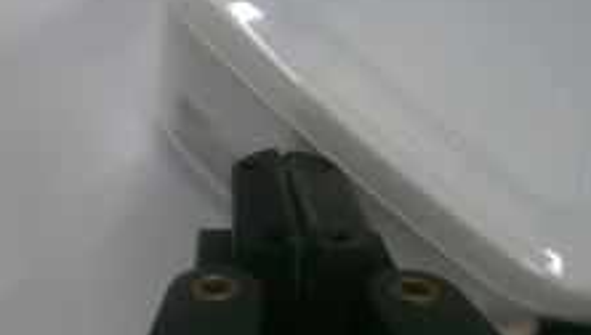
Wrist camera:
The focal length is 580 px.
**Please tell me whether point (238,299) or point (153,110) is farther from the camera.**
point (153,110)

**Compute the norm of the vector from point (238,299) to point (272,256).**
1.2 centimeters

**How far back from the lens is point (272,256)?**
8.5 centimeters

**Less than 7 centimeters between the lens and point (323,227)?**
no

